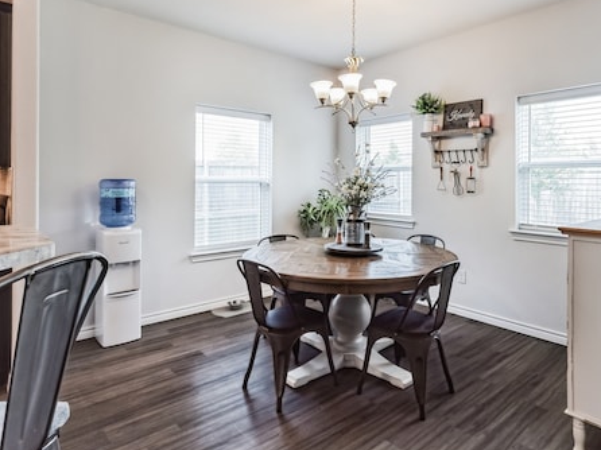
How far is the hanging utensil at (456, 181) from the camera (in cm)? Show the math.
Edge pixels: (455, 166), (458, 196)
True span ≈ 30.4 cm
Span in pixels = sqrt((458 - 455)^2 + (196 - 166)^2) = 30 px
Focal length ≈ 400 px
Distance from the camera = focal length * true span / span in pixels = 400 * 30.4 / 30 = 405.3 cm
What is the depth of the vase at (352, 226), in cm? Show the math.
Edge pixels: (356, 205), (352, 246)
True span ≈ 31.7 cm
Span in pixels = sqrt((356 - 352)^2 + (246 - 205)^2) = 41 px
Distance from the camera = focal length * true span / span in pixels = 400 * 31.7 / 41 = 309.3 cm
